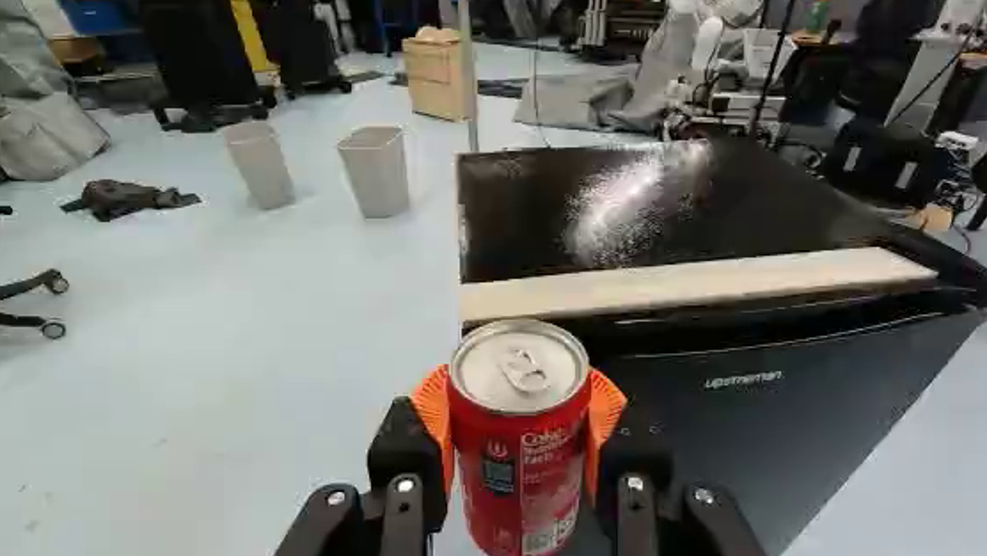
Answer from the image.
### If this photo were printed mirror-reversed across a two-page spread, which page would the pale strip be on, right or left?
Left

### Suppose the robot wants the pale strip dead centre in its view. Should it rotate the camera left or right?
Right

### Splitting the photo down the middle, which half would be safe to throw away if the fridge @ (739,420) is needed, left or right?
Left

